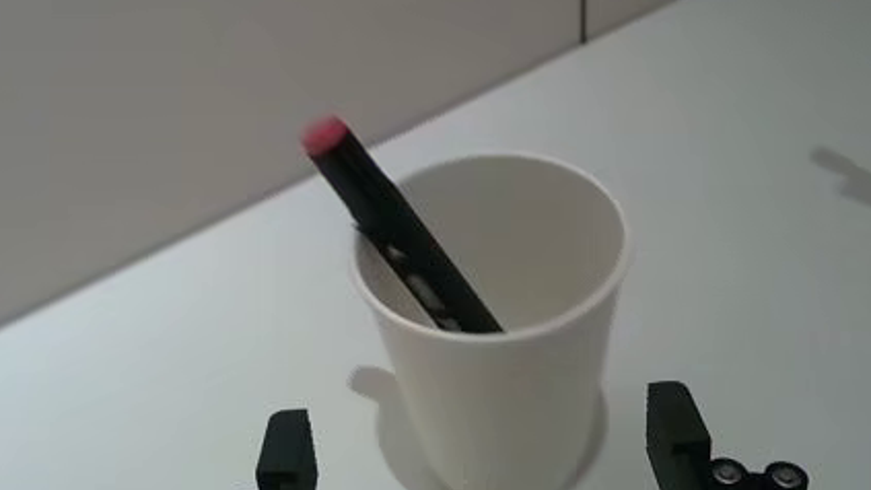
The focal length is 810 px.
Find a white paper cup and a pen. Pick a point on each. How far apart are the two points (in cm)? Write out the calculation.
White paper cup: pixel (501, 404), depth ~ 24.7 cm
Pen: pixel (377, 206), depth ~ 25.6 cm
Gap across the image ~ 7.1 cm
Depth gap = 25.6 - 24.7 = 0.9 cm
Total distance = sqrt(gap across the image**2 + depth gap**2) = sqrt(7.1**2 + 0.9**2) = 7.2 cm
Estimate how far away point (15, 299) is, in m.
0.40
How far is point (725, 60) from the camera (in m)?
0.55
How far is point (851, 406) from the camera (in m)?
0.32
